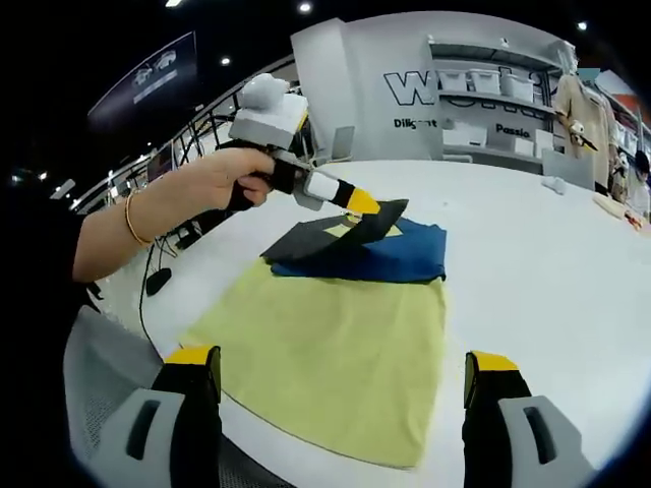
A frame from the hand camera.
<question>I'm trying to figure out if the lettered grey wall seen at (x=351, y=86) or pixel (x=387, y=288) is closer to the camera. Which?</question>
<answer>pixel (x=387, y=288)</answer>
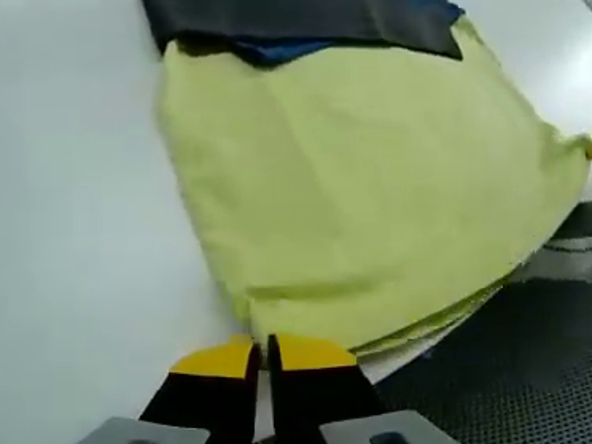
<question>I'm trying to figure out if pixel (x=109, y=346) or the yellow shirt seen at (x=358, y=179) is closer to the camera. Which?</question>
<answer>pixel (x=109, y=346)</answer>
